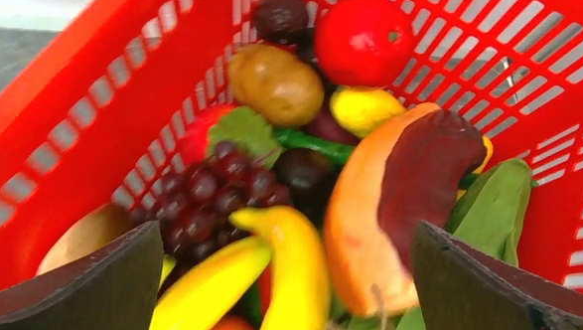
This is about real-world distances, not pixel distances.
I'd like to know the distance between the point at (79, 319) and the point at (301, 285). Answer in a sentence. The straight-line distance between the point at (79, 319) and the point at (301, 285) is 16.6 centimeters.
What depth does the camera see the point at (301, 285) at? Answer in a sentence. The z-distance from the camera to the point at (301, 285) is 24.3 centimeters.
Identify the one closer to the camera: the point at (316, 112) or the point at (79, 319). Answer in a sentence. Depth-wise, of the point at (316, 112) and the point at (79, 319), the nearer is the point at (79, 319).
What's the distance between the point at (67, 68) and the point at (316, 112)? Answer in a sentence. The straight-line distance between the point at (67, 68) and the point at (316, 112) is 21.0 centimeters.
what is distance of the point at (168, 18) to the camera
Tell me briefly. The scene depth at the point at (168, 18) is 26.0 centimeters.
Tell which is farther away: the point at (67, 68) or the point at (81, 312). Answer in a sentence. Between the point at (67, 68) and the point at (81, 312), the more distant from the lens is the point at (67, 68).
